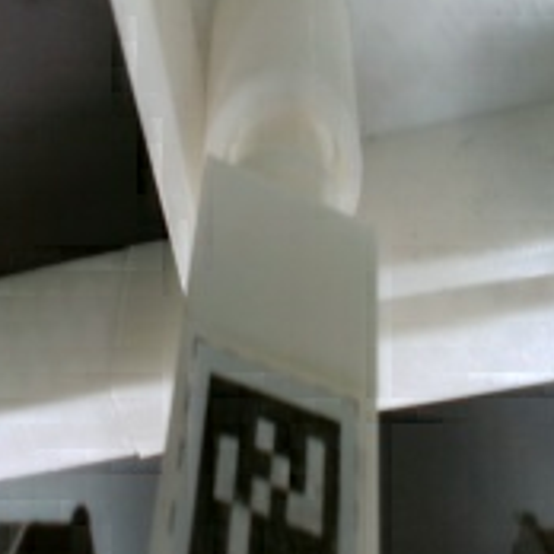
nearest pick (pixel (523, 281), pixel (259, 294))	Pixel (259, 294).
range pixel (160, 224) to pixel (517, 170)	10 cm.
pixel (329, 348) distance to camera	9 cm.
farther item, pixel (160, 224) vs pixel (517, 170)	Pixel (160, 224).
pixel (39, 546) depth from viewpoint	8 cm.
